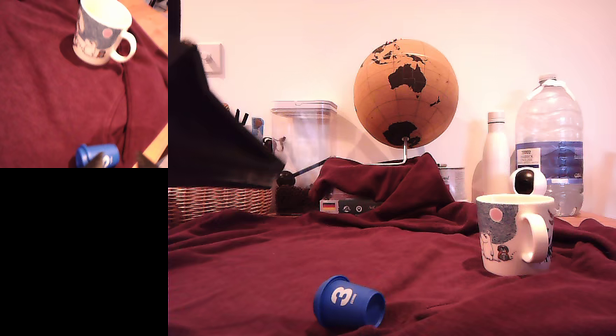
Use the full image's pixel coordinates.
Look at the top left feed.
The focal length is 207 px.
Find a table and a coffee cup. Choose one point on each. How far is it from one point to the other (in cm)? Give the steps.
Table: pixel (17, 92), depth ≈ 26.4 cm
Coffee cup: pixel (100, 32), depth ≈ 30.4 cm
Gap in the image plane ≈ 13.7 cm
Depth gap = 30.4 − 26.4 = 4.0 cm
Total distance = √(gap in the image plane² + depth gap²) = √(13.7² + 4.0²) = 14.3 cm
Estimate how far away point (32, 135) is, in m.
0.237
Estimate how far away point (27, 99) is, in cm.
26.4
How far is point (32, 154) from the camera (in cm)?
22.4
